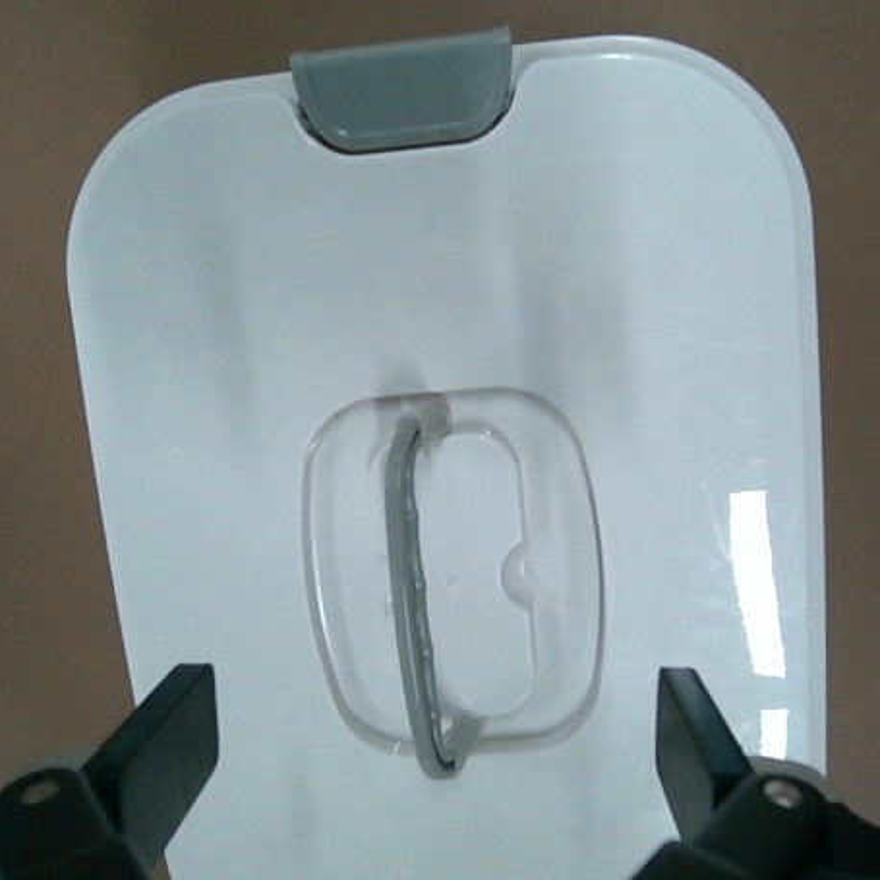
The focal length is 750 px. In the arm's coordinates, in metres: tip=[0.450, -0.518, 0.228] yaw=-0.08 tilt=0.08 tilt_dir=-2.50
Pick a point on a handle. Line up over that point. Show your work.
Handle: at (441, 753)
Going straight down, the gripper lands at: (467, 581)
Offset right in the image ≈ -0.007 m
Offset up in the image ≈ -0.048 m
Image right, in the arm's axes = (cos(yaw), sin(yaw)) = (cos(-0.08), sin(-0.08)) = (0.997, -0.080)
Image up, in the arm's axes = (-sin(yaw), cos(yaw)) = (0.080, 0.997)
Move = offset right · image right + offset up · image up = -0.007 · (0.997, -0.080) + (-0.048) · (0.080, 0.997) = (-0.011, -0.047) m
Target = tip + move = (0.450, -0.518) + (-0.011, -0.047) = (0.439, -0.565) m
Distance to move = √((-0.011)² + (-0.047)²) = 0.048 m
Lined up already (within 0.02 m)? 0.048 ≥ 0.02, so no
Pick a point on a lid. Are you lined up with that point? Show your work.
Lid: at (453, 416)
Going straight down, the gripper lands at: (467, 581)
Offset right in the image ≈ -0.002 m
Offset up in the image ≈ 0.054 m
Image right, in the arm's axes = (cos(yaw), sin(yaw)) = (cos(-0.08), sin(-0.08)) = (0.997, -0.080)
Image up, in the arm's axes = (-sin(yaw), cos(yaw)) = (0.080, 0.997)
Move = offset right · image right + offset up · image up = -0.002 · (0.997, -0.080) + 0.054 · (0.080, 0.997) = (0.002, 0.054) m
Target = tip + move = (0.450, -0.518) + (0.002, 0.054) = (0.452, -0.464) m
Distance to move = √(0.002² + 0.054²) = 0.054 m
Lined up (within 0.02 m)? 0.054 ≥ 0.02, so no
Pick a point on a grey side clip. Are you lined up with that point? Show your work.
Grey side clip: at (428, 91)
Going straight down, the gripper lands at: (467, 581)
Offset right in the image ≈ -0.007 m
Offset up in the image ≈ 0.149 m
Image right, in the arm's axes = (cos(yaw), sin(yaw)) = (cos(-0.08), sin(-0.08)) = (0.997, -0.080)
Image up, in the arm's axes = (-sin(yaw), cos(yaw)) = (0.080, 0.997)
Move = offset right · image right + offset up · image up = -0.007 · (0.997, -0.080) + 0.149 · (0.080, 0.997) = (0.005, 0.149) m
Target = tip + move = (0.450, -0.518) + (0.005, 0.149) = (0.455, -0.369) m
Distance to move = √(0.005² + 0.149²) = 0.149 m
Lined up (within 0.02 m)? 0.149 ≥ 0.02, so no
